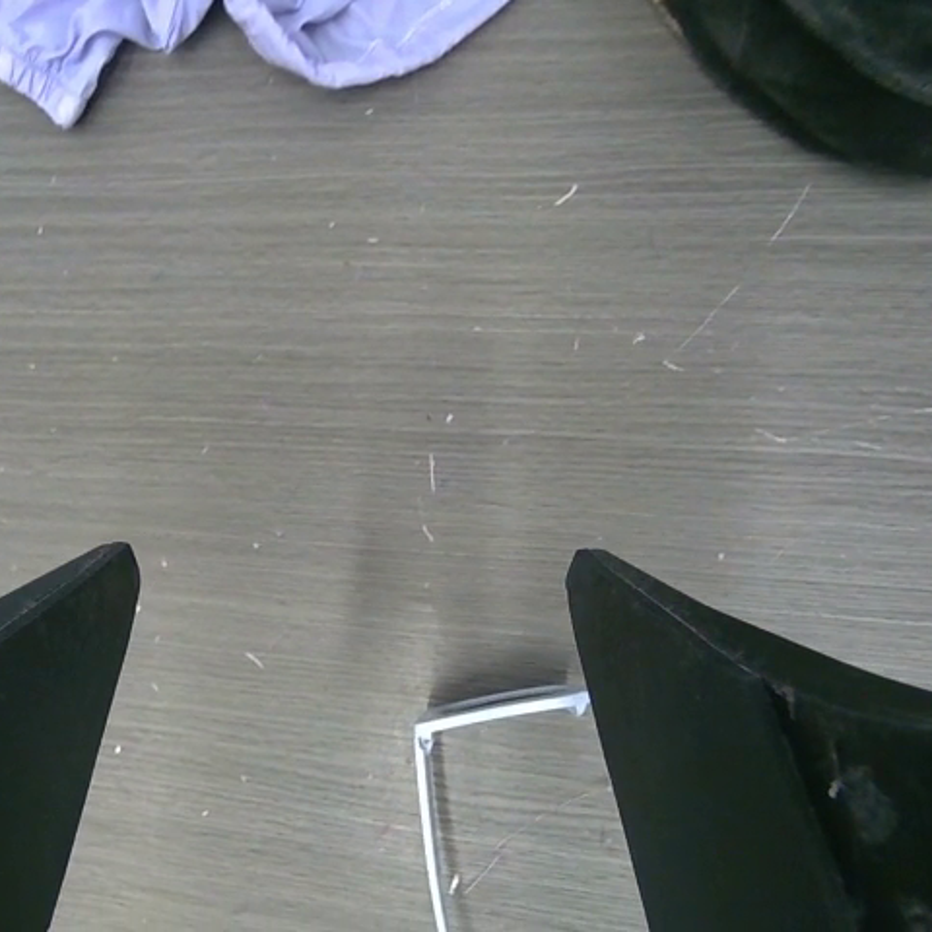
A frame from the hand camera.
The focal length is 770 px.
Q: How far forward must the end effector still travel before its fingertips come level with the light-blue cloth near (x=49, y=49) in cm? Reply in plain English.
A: Projected onto the approach axis, the distance from the fingertips to the light-blue cloth near (x=49, y=49) comes to 31.2 centimetres.
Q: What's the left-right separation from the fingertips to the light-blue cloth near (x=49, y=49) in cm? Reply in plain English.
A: Relative to the jaws, the side-to-side position of the light-blue cloth near (x=49, y=49) is 14.9 centimetres left.
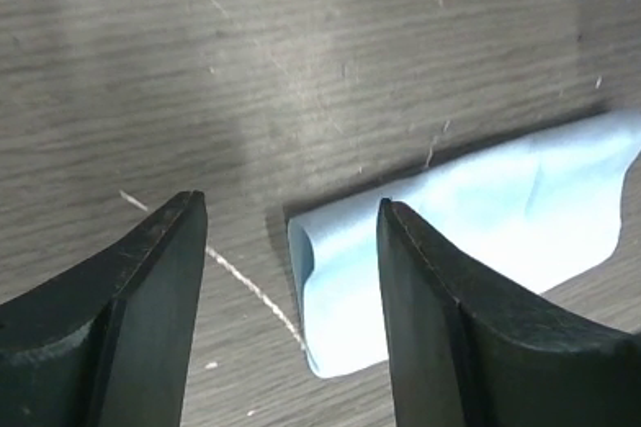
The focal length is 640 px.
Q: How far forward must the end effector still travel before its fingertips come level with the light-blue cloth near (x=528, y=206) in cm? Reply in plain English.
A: Projected onto the approach axis, the distance from the fingertips to the light-blue cloth comes to 4.2 centimetres.
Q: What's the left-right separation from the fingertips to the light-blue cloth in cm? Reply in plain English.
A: Relative to the jaws, the side-to-side position of the light-blue cloth is 8.3 centimetres right.
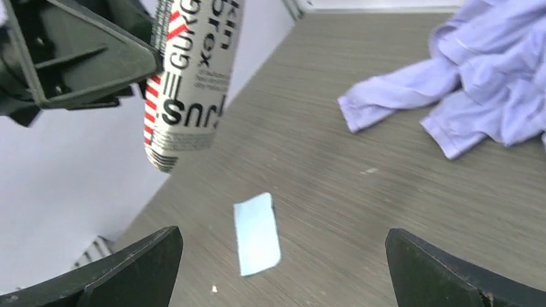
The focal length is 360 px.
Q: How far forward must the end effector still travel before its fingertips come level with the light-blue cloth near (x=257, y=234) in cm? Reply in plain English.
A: Projected onto the approach axis, the distance from the fingertips to the light-blue cloth near (x=257, y=234) comes to 22.9 centimetres.
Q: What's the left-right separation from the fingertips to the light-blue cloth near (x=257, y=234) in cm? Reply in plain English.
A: Relative to the jaws, the side-to-side position of the light-blue cloth near (x=257, y=234) is 4.5 centimetres left.
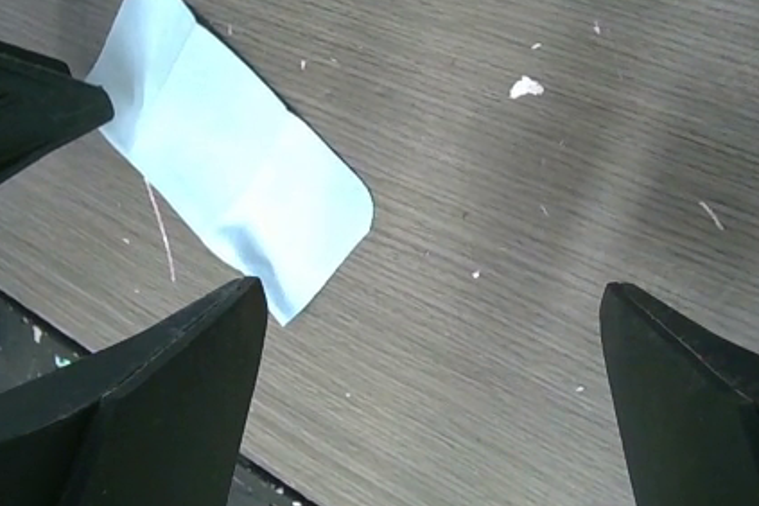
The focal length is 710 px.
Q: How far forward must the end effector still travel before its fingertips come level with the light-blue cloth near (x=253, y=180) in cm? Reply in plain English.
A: Projected onto the approach axis, the distance from the fingertips to the light-blue cloth comes to 9.9 centimetres.
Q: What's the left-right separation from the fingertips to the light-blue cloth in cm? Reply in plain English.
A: Relative to the jaws, the side-to-side position of the light-blue cloth is 6.9 centimetres left.
